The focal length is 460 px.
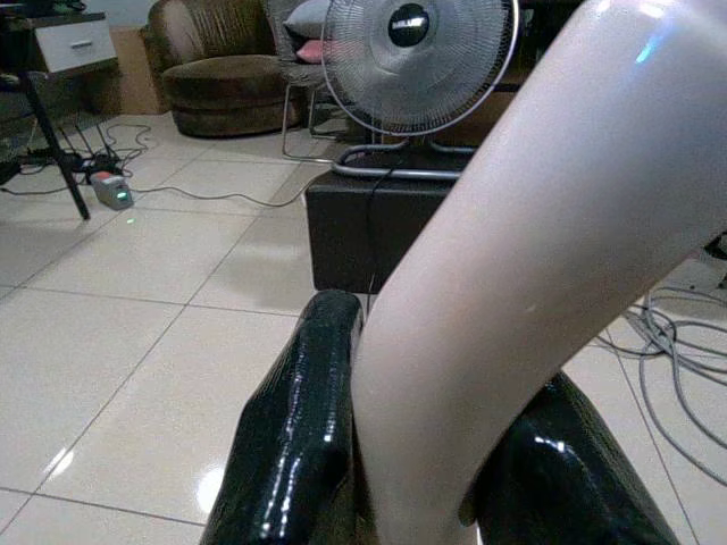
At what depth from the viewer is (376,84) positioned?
988 millimetres

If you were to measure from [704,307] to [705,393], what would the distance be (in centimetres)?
27.5

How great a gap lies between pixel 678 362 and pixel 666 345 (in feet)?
0.151

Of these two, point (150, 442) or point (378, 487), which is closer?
point (378, 487)

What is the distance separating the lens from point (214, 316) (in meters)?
1.081

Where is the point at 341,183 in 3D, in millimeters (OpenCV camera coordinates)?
(-49, -184, 1019)

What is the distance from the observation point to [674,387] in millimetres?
870

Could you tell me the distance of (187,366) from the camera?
0.957m

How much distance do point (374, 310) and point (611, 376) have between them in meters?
0.987

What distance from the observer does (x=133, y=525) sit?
71.0cm

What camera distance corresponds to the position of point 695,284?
3.560 ft

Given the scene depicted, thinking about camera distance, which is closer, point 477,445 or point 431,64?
point 477,445

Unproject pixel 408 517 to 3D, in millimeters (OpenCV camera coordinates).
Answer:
(6, 35, 64)

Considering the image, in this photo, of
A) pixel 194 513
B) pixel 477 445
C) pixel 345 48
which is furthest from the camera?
pixel 345 48

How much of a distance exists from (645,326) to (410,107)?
69.7 centimetres

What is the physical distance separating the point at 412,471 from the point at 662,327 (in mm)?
1141

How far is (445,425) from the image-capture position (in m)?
0.057

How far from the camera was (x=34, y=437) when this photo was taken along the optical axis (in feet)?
2.722

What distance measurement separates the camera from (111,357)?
0.983 meters

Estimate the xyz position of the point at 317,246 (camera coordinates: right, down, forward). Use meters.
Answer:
(-0.107, -0.047, 1.080)

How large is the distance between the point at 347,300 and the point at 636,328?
1.103 meters

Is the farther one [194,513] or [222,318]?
[222,318]

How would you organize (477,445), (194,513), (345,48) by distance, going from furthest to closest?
(345,48), (194,513), (477,445)
